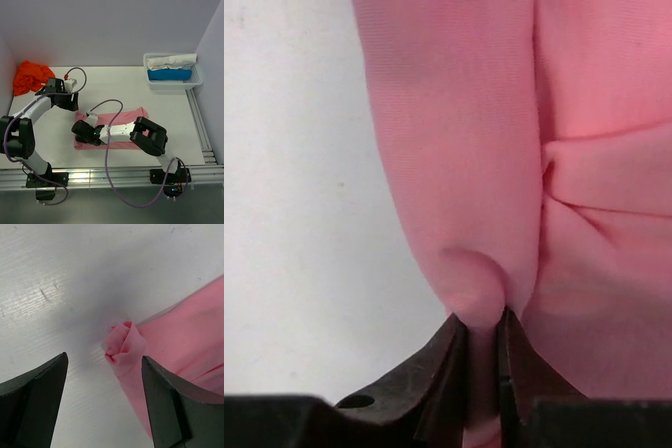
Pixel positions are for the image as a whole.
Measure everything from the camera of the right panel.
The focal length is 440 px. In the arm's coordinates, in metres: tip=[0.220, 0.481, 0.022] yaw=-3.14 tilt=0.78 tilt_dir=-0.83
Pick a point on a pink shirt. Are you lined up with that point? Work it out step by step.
Pink shirt: at (671, 134)
Where the gripper would land if it went straight down: (495, 314)
Error right in the image ≈ 0.053 m
Error up in the image ≈ 0.062 m
Image right, in the arm's axes = (cos(yaw), sin(yaw)) = (cos(-3.14), sin(-3.14)) = (-1.000, -0.002)
Image up, in the arm's axes = (-sin(yaw), cos(yaw)) = (0.002, -1.000)
Move = error right · image right + error up · image up = 0.053 · (-1.000, -0.002) + 0.062 · (0.002, -1.000) = (-0.053, -0.062) m
Target = tip + move = (0.220, 0.481) + (-0.053, -0.062) = (0.167, 0.419) m
Length of the move = √((-0.053)² + (-0.062)²) = 0.082 m
Lined up (within 0.02 m)? 0.082 ≥ 0.02, so no
